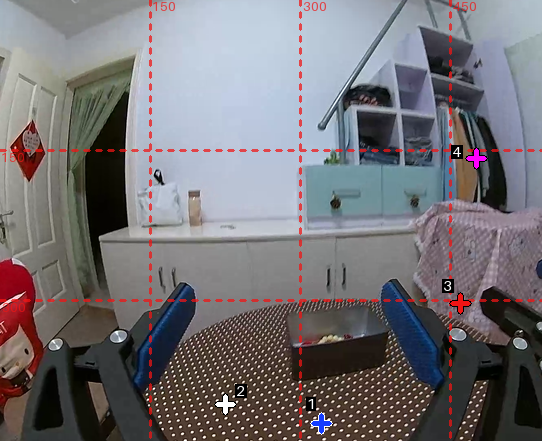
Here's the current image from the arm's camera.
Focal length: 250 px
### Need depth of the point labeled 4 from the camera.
Approximately 983 mm

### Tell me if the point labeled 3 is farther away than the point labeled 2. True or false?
True

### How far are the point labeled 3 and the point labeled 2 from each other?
Approximately 914 mm

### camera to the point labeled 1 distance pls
Approximately 222 mm

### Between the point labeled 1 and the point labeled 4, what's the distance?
Approximately 1396 mm

